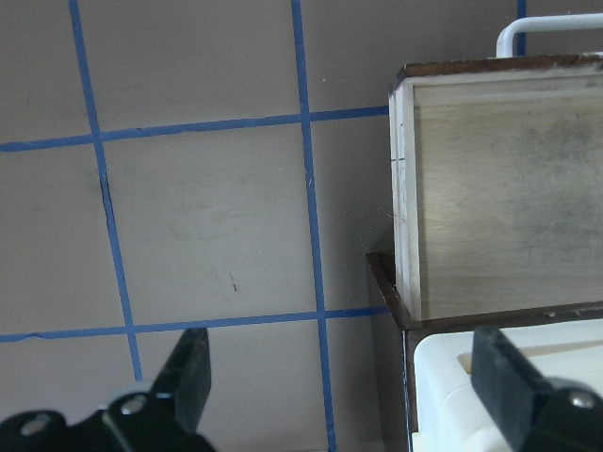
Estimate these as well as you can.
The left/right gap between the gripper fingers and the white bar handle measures 7.5 in to the right.
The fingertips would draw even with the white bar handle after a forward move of 8.7 in.
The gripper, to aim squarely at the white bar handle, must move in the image up.
